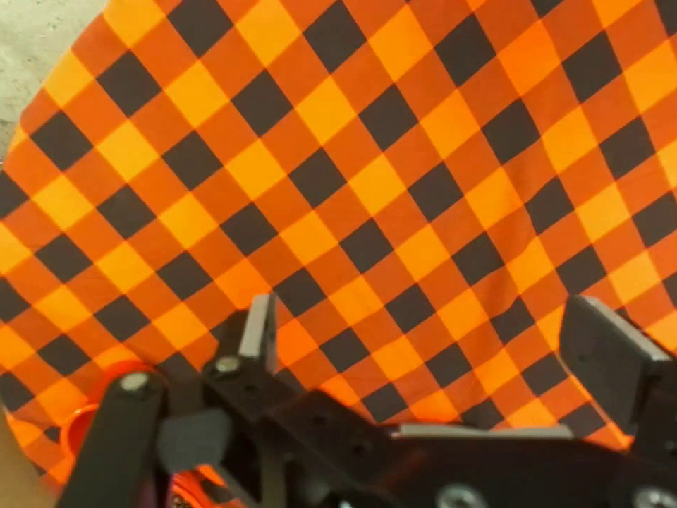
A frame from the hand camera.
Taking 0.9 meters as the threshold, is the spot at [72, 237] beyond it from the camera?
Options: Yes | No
No
